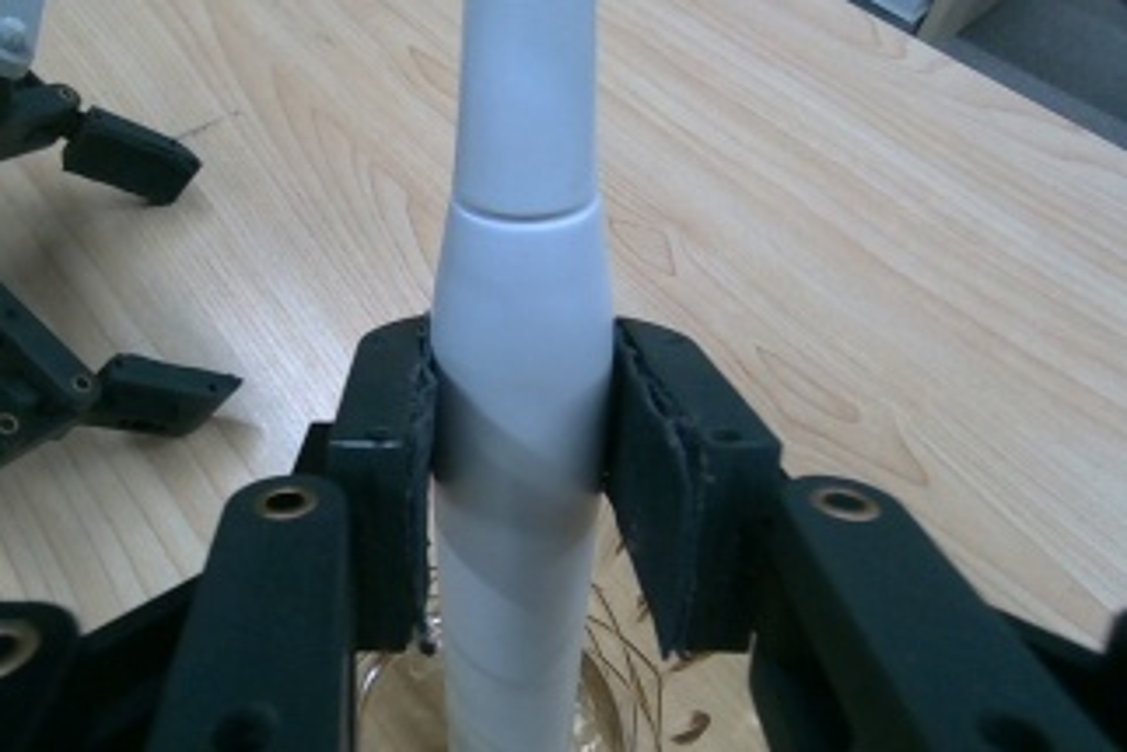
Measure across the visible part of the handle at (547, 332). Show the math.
Real span ≈ 2.0 cm
Opposite edges: (432, 332), (610, 332)
Span in pixels = 610 − 432 = 178 px
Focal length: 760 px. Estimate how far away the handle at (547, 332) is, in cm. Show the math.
Distance from the camera = focal length × real span / span in pixels = 760 × 2.0 / 178 = 8.5 cm
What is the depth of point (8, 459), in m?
0.176
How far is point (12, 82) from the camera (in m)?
0.162
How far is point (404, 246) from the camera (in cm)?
27.1
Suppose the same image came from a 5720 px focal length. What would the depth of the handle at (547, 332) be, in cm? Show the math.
Distance from the camera = focal length × real span / span in pixels = 5720 × 2.0 / 178 = 64.3 cm
